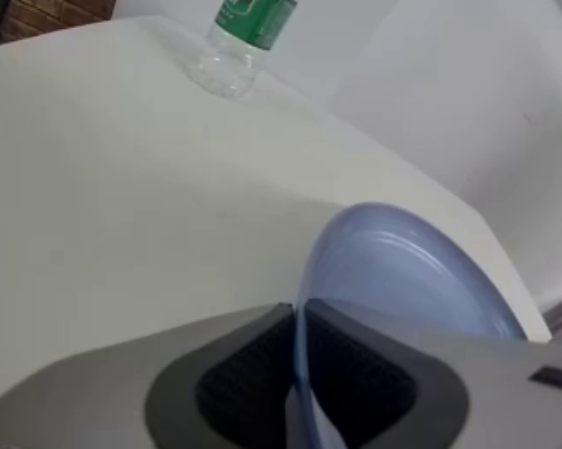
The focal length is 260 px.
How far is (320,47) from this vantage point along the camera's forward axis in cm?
34.1

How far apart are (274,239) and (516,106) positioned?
701 millimetres

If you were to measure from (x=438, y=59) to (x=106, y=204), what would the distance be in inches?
22.51

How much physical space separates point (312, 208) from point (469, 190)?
0.628 m

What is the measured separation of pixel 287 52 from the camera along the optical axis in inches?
13.70

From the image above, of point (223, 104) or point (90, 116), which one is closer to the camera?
point (90, 116)

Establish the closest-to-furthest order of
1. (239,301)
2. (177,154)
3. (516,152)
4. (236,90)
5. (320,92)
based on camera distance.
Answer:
(239,301)
(177,154)
(236,90)
(320,92)
(516,152)

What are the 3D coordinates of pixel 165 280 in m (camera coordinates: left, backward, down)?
(0.058, -0.126, 0.030)

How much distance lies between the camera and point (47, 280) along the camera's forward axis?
93mm

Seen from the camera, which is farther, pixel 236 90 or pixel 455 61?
pixel 455 61

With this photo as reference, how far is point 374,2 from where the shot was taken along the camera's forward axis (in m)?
0.290

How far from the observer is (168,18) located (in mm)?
304

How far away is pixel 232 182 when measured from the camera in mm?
201

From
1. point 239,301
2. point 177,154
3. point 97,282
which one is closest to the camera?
point 97,282

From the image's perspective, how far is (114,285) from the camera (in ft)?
0.362

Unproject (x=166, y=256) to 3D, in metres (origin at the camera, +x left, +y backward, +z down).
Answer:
(0.061, -0.135, 0.018)

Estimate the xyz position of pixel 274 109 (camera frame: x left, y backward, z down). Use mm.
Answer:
(9, -319, -151)

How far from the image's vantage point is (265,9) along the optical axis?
184 millimetres

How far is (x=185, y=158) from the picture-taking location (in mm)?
191

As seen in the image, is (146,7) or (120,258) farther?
(146,7)

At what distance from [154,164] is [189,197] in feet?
0.119

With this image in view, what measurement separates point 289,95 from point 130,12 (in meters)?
0.297

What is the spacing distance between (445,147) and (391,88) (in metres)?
0.213
